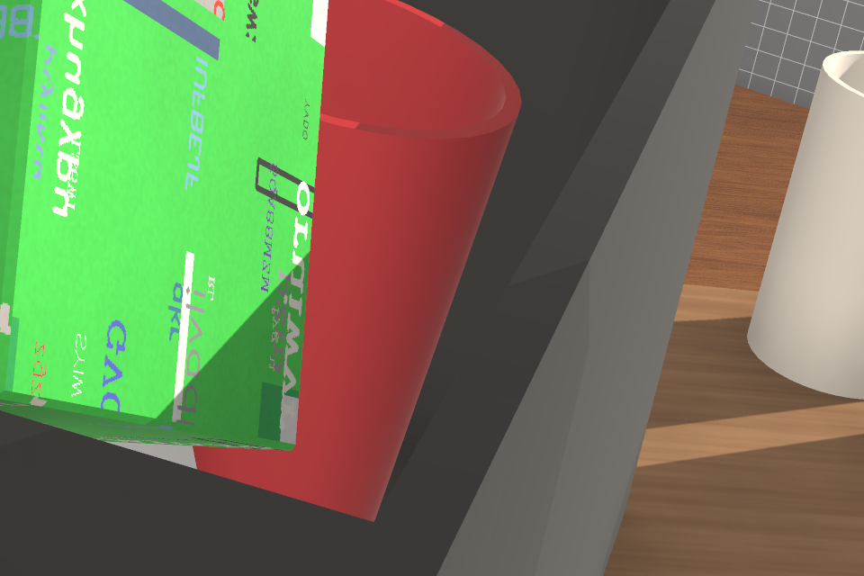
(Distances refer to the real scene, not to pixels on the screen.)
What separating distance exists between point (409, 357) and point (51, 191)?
0.531 ft

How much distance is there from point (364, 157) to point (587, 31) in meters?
0.229

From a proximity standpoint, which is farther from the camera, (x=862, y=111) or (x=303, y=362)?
(x=862, y=111)

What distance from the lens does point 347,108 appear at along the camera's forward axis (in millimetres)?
373

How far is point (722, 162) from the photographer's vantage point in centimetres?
278.5

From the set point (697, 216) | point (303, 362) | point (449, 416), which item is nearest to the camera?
point (449, 416)

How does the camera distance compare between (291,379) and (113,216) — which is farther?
(291,379)

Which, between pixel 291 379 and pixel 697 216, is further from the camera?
pixel 697 216

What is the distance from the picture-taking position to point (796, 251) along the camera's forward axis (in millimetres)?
674

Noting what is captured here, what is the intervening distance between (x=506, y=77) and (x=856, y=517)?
0.312m

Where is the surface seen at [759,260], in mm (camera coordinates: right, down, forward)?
(437, -37, 2482)

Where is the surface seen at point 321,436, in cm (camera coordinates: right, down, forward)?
(-2.0, 2.7, 33.3)

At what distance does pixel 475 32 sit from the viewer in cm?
52.9

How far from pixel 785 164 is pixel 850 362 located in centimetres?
219.4

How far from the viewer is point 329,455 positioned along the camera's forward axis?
0.336 m

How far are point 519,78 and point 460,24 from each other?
0.075 ft

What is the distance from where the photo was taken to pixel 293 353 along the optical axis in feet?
0.786

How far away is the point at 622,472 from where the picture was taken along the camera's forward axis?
48.1 cm

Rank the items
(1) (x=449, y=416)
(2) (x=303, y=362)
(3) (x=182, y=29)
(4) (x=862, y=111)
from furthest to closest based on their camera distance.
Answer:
(4) (x=862, y=111), (2) (x=303, y=362), (3) (x=182, y=29), (1) (x=449, y=416)

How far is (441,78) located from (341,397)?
0.070m

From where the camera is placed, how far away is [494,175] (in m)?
0.333

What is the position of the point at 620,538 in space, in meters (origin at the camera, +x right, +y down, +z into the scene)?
(0.058, 0.077, 0.571)

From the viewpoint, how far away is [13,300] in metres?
0.174
